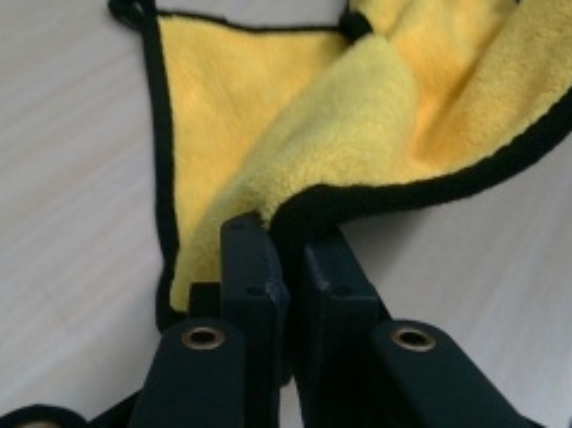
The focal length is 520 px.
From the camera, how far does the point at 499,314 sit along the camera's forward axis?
0.717 feet

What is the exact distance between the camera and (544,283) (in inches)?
9.16

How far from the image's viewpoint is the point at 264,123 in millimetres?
268

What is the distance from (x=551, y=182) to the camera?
0.898 feet

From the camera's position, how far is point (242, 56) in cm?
30.0

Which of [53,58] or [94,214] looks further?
[53,58]

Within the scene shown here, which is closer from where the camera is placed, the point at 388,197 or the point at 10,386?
the point at 388,197

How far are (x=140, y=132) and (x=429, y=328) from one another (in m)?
0.20

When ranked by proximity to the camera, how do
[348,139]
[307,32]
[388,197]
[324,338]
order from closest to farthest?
[324,338] < [388,197] < [348,139] < [307,32]

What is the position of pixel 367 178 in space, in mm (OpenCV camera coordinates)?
(21, -9, 141)

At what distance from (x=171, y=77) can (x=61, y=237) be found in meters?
0.12

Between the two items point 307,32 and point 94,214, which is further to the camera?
point 307,32

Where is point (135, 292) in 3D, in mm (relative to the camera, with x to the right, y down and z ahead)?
(-58, 30, 195)

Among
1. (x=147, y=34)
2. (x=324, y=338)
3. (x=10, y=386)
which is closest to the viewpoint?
(x=324, y=338)

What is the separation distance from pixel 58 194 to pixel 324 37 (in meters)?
0.19

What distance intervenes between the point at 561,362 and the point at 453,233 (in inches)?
2.59

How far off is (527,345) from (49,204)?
7.98 inches

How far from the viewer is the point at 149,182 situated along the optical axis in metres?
0.23

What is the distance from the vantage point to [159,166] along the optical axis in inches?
9.32

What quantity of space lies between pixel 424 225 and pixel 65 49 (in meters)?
0.21

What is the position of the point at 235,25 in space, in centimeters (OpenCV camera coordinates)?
(-3.2, -11.7, 32.0)

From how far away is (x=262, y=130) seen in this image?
0.26m

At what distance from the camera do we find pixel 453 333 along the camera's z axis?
20.9 centimetres
